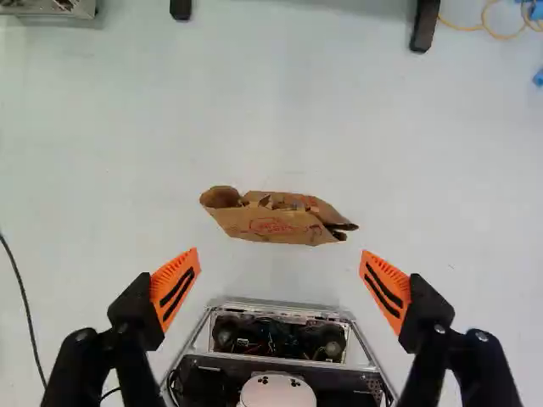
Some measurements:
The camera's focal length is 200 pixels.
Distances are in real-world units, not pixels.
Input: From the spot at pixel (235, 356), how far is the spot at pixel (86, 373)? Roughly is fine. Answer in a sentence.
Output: The segment joining the spot at pixel (235, 356) and the spot at pixel (86, 373) has a length of 0.53 metres.
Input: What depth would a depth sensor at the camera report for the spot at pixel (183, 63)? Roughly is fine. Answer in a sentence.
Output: The range from the camera to the spot at pixel (183, 63) is 0.73 metres.
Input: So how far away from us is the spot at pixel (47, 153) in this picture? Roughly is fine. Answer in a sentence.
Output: The camera sees the spot at pixel (47, 153) at a depth of 0.77 metres.
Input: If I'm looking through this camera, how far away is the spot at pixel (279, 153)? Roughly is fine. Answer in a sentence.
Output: In camera coordinates, the spot at pixel (279, 153) has a depth of 0.77 metres.
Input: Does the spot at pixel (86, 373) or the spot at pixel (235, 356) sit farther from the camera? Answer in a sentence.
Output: As for the spot at pixel (86, 373) and the spot at pixel (235, 356), the farther away is the spot at pixel (235, 356).
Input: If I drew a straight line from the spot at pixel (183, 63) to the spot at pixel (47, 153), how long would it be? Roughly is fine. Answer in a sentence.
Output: As the crow flies, the spot at pixel (183, 63) to the spot at pixel (47, 153) is 0.65 metres.
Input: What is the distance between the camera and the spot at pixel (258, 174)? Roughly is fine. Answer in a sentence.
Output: The distance between the lens and the spot at pixel (258, 174) is 0.78 metres.
